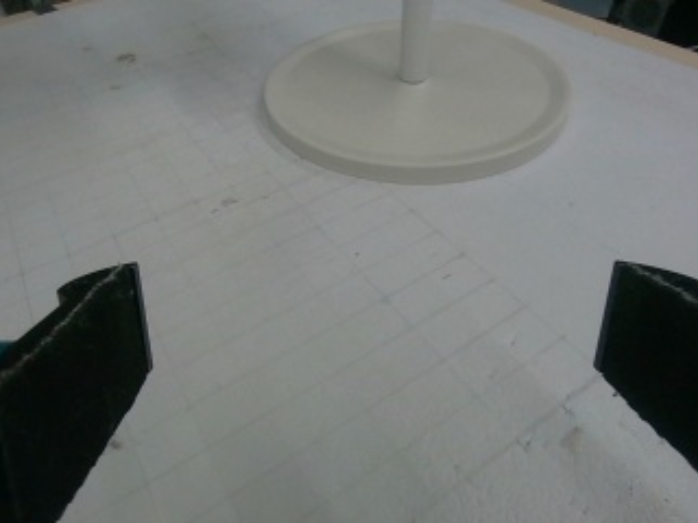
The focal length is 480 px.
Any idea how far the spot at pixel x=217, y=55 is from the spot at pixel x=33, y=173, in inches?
7.4 in

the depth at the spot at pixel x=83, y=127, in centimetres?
32.7 cm

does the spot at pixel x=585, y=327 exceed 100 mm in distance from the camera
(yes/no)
Yes

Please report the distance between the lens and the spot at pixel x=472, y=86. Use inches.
12.8 in

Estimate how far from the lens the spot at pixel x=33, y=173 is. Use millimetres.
292 mm

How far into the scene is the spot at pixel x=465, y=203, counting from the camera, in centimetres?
26.1 cm

